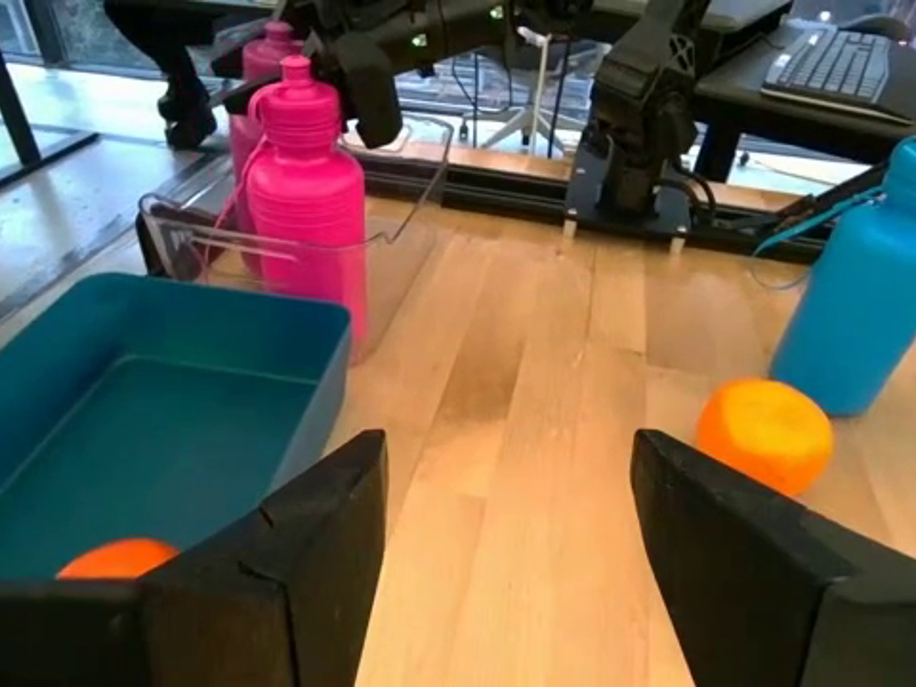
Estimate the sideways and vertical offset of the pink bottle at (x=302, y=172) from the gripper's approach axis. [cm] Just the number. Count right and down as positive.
(-9.7, -2.9)
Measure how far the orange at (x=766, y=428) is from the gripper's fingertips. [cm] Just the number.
29.0
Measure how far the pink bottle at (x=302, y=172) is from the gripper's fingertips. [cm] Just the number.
30.2
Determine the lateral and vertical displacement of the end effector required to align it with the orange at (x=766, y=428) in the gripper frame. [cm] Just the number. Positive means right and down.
(16.8, 10.4)
